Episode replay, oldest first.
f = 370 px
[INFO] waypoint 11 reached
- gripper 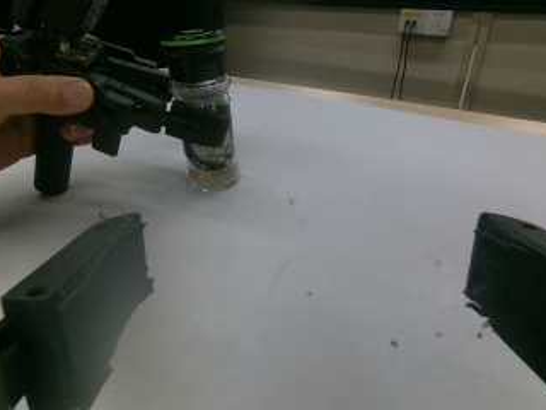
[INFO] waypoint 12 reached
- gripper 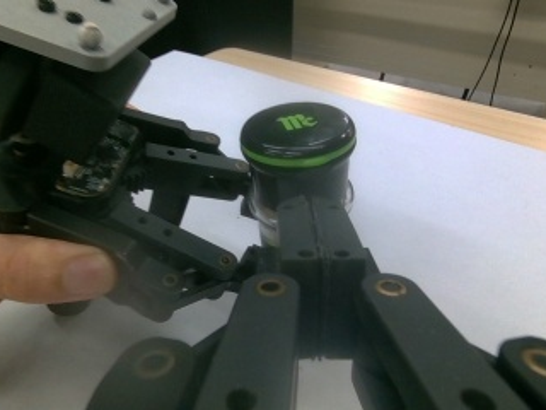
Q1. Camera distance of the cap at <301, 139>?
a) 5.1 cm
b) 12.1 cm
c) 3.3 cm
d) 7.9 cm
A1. b

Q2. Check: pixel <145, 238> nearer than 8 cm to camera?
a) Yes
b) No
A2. b

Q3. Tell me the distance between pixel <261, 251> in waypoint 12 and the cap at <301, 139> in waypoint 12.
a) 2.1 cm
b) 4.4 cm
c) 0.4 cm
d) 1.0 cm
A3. b

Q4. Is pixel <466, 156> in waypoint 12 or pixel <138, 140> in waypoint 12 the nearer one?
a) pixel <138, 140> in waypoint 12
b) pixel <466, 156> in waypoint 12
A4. a

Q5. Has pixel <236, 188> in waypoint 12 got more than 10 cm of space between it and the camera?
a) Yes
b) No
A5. a

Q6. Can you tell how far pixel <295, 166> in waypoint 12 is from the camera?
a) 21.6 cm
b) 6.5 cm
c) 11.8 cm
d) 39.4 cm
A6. c

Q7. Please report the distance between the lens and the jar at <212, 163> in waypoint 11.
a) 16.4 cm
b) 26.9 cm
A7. b

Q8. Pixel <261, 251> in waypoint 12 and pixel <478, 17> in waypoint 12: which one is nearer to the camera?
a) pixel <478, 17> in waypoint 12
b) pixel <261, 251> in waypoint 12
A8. b

